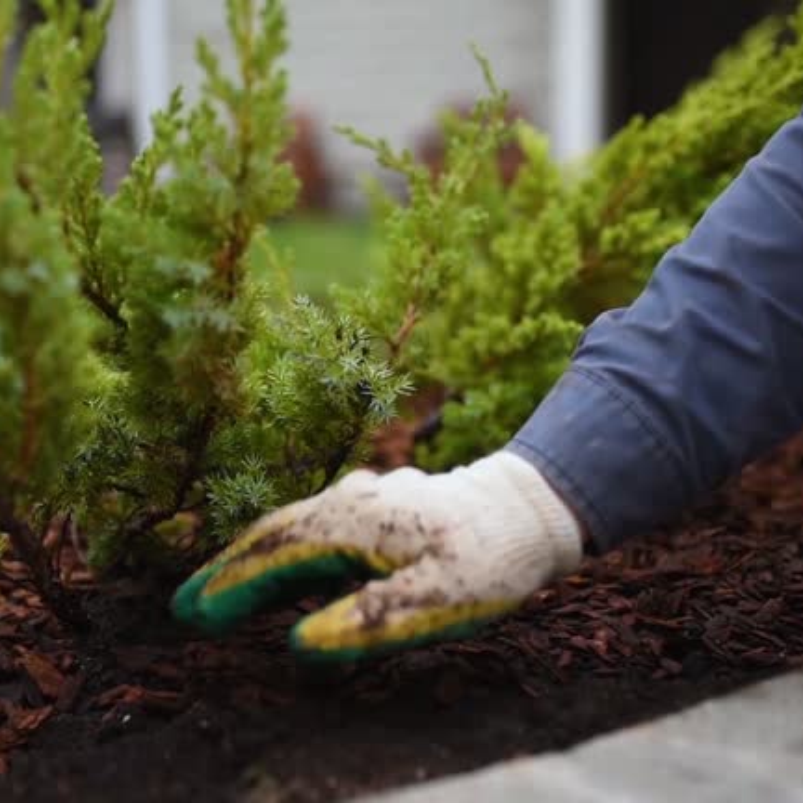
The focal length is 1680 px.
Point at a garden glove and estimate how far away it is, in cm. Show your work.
Position in the image: (396, 545)
Opposite edges: (173, 601), (575, 523)
Apparent span = √((575 - 173)² + (601 - 523)²) = 409 px
Physical span ≈ 19.0 cm
Distance from the camera = focal length × physical span / apparent span = 1680 × 19.0 / 409 = 78.0 cm
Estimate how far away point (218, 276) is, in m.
0.787
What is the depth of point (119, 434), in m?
0.828
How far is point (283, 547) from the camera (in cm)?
77.8
